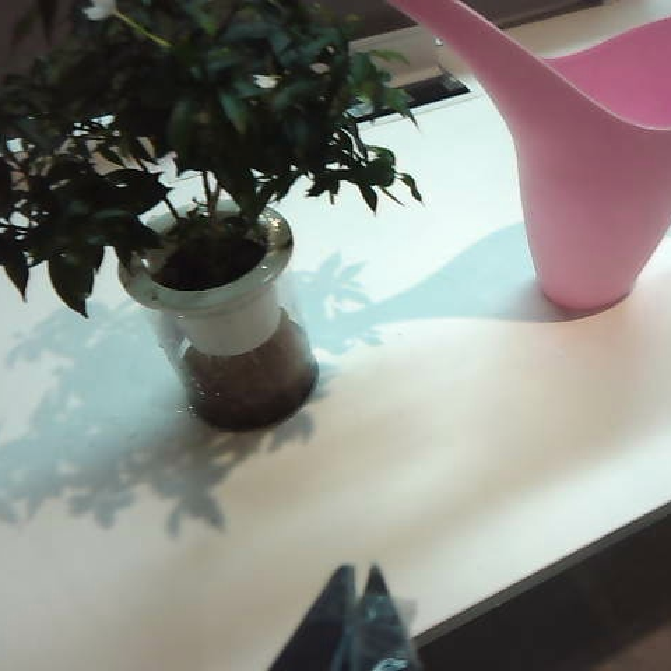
> Calculate the gripper-frame translation, excluding approach, that aligns the gripper with the plant at pixel (239, 91). Give it in inches. Answer in JSON. Positive means right and down.
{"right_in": -3.4, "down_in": -1.2}
> Find the left/right offset of the watering can relative to the tips of the gripper. Give it in inches. Answer in JSON. Positive means right.
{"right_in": 4.8}
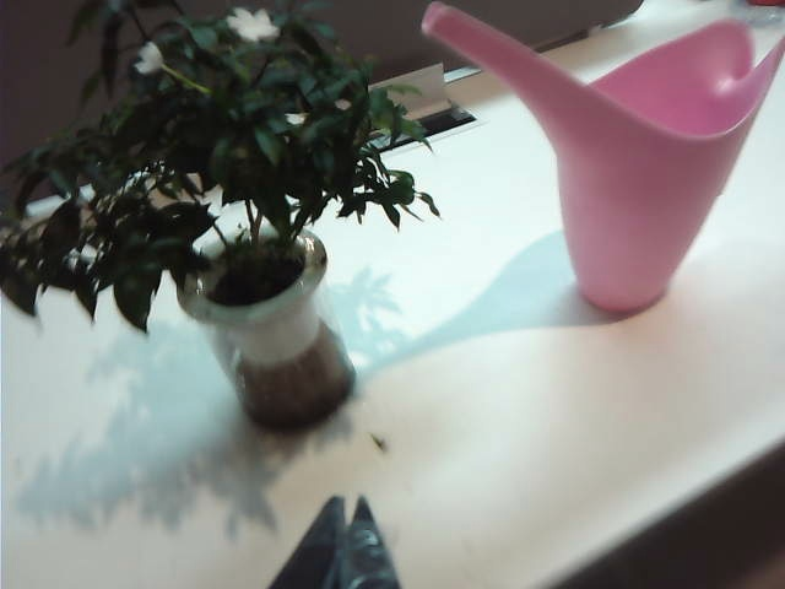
> Calculate the gripper-frame translation, excluding approach, that aligns the gripper with the plant. Give it in inches. Answer in JSON. Positive means right and down.
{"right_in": -3.4, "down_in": -0.8}
